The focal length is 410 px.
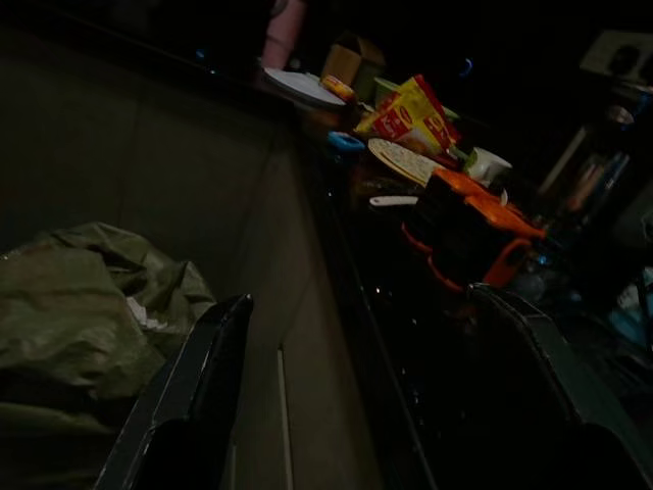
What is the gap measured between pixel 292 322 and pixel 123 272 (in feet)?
1.829

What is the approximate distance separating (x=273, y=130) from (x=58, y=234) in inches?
19.96

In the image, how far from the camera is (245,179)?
89.4 centimetres

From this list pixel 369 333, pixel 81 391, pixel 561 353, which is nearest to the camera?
pixel 561 353

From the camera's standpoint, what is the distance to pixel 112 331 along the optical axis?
0.748 m

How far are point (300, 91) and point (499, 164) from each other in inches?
16.94

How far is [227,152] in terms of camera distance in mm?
870

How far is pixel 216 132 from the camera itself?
0.852m

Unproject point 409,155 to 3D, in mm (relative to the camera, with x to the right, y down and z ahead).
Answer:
(148, -149, 723)

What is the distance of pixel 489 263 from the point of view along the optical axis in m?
0.366

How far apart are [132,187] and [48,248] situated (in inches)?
7.97

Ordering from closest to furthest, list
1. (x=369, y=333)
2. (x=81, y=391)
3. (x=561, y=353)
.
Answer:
(x=561, y=353)
(x=369, y=333)
(x=81, y=391)

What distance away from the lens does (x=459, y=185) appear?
0.414m

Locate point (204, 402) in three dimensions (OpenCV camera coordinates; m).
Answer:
(-0.021, 0.028, 0.070)

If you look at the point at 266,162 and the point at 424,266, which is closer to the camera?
the point at 424,266

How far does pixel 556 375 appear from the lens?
7.2 centimetres

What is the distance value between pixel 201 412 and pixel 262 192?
0.858 m

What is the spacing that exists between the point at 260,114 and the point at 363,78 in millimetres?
352

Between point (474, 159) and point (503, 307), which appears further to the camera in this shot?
point (474, 159)

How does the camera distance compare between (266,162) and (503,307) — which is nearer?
(503,307)

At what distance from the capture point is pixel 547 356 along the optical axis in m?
0.075

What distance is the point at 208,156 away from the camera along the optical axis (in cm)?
87.0

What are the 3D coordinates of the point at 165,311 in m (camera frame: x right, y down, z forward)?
(-0.359, 0.161, 0.916)
